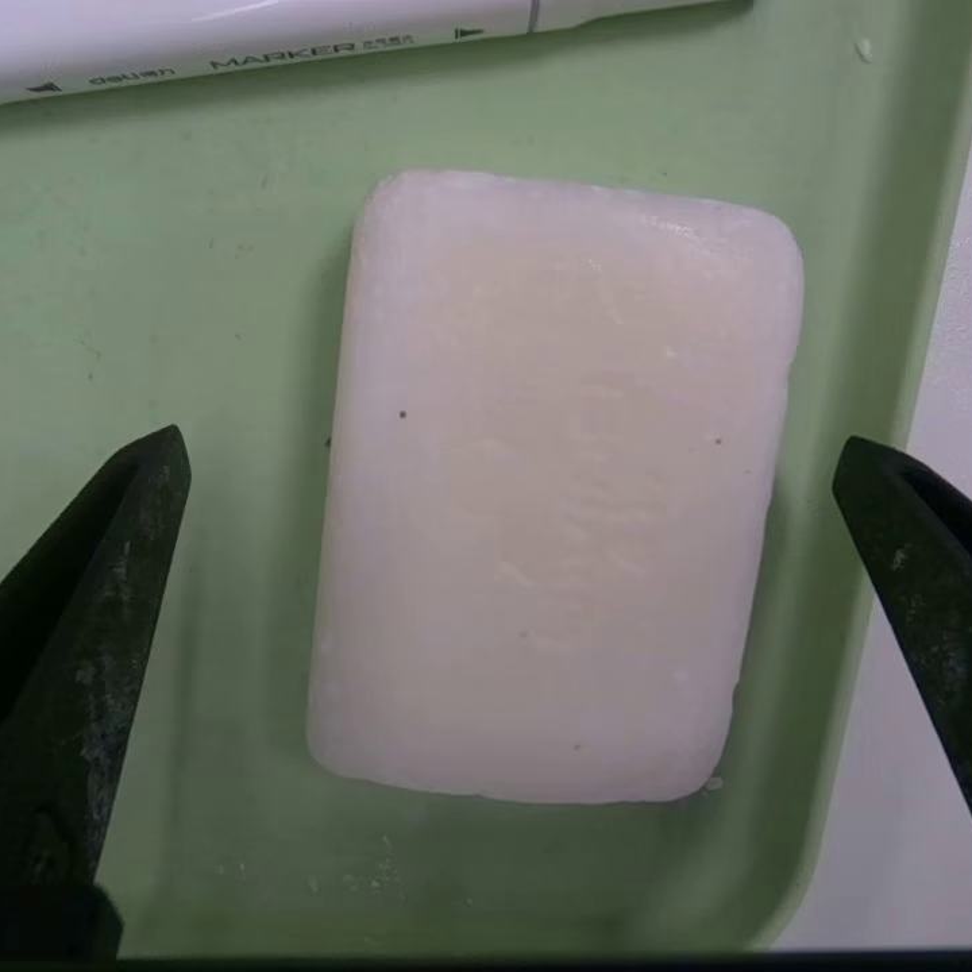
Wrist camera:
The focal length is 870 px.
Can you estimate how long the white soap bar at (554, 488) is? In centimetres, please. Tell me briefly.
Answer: Best guess, 8.4 centimetres.
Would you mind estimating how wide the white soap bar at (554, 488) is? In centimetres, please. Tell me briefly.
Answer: Around 5.9 centimetres across.
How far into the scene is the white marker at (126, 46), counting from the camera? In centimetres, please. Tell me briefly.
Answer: Roughly 12.0 centimetres.
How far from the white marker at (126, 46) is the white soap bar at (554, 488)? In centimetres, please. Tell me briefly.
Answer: Roughly 8.5 centimetres in a straight line.
